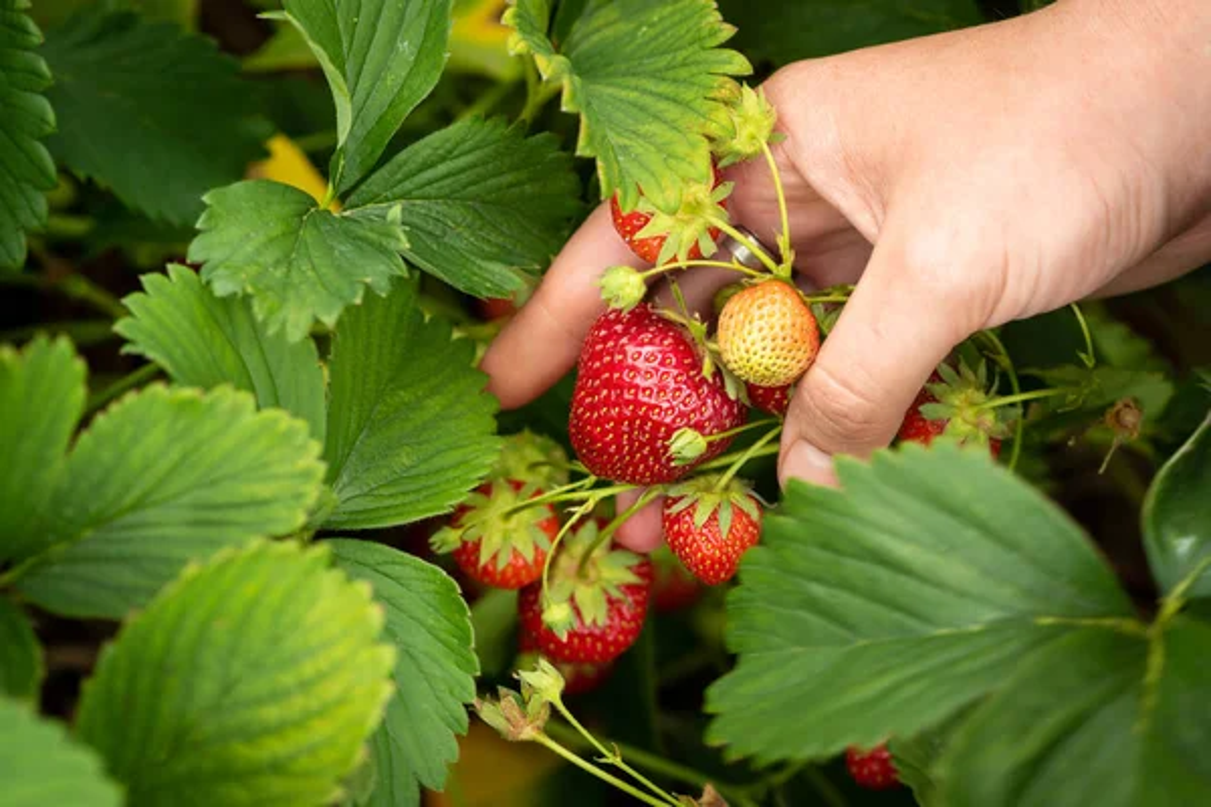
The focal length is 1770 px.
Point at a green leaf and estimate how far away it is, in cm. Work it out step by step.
Position in the image: (899, 604)
Edges: (709, 693), (1068, 519)
Apparent span = sqrt((1068 - 709)^2 + (693 - 519)^2) = 399 px
True span: about 7.3 cm
Depth = focal length * true span / apparent span = 1770 * 7.3 / 399 = 32.4 cm
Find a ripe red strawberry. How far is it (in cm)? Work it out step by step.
Position in the image: (644, 398)
Edges: (630, 311), (658, 483)
Apparent span = sqrt((658 - 630)^2 + (483 - 311)^2) = 174 px
True span: about 3.8 cm
Depth = focal length * true span / apparent span = 1770 * 3.8 / 174 = 38.7 cm
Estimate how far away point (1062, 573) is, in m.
0.32
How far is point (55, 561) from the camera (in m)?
0.31
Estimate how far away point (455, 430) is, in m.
0.38
